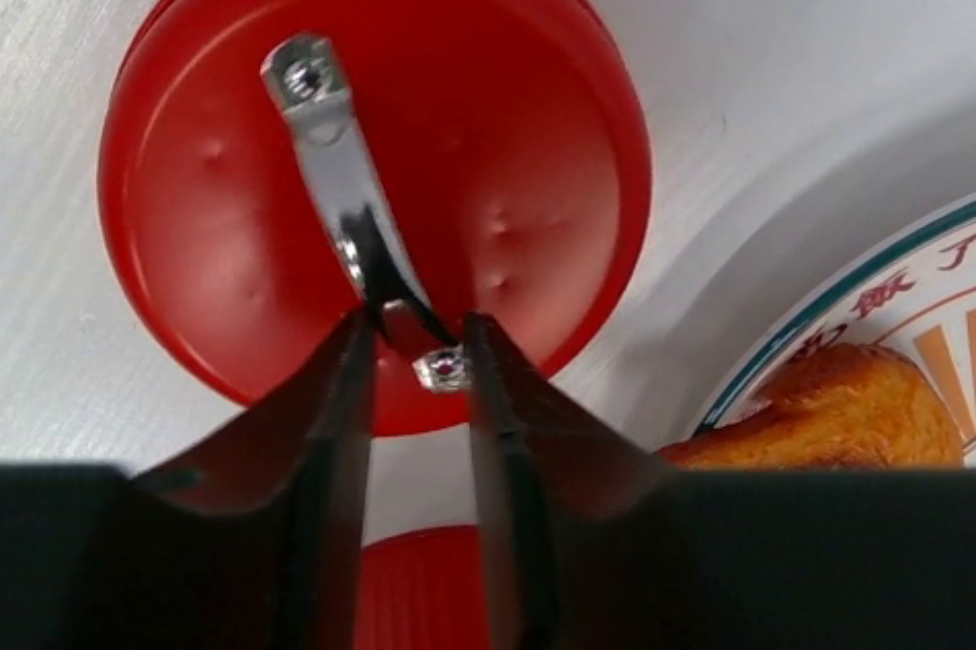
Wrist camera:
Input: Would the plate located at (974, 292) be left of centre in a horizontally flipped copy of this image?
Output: yes
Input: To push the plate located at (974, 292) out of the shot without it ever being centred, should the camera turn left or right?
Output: left
